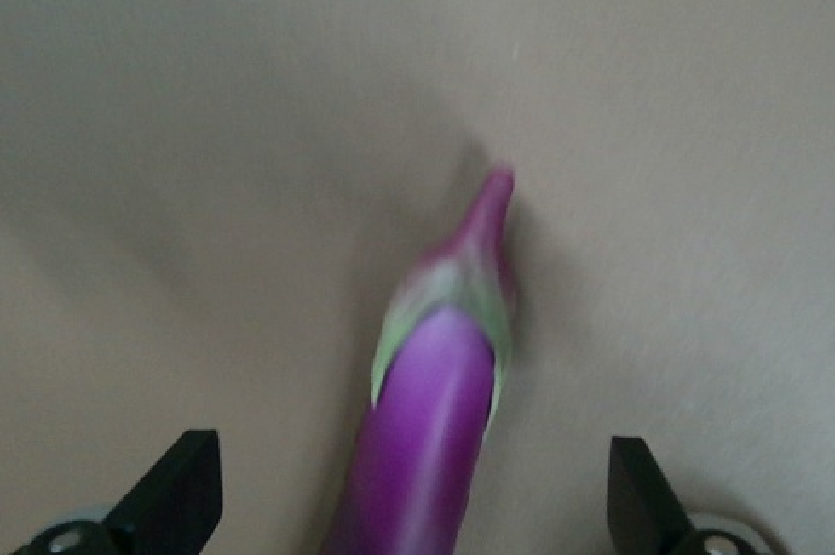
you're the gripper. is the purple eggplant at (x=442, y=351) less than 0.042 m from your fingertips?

yes

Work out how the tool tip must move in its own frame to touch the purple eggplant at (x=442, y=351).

0.007 m right, then 0.030 m up, then 0.005 m forward

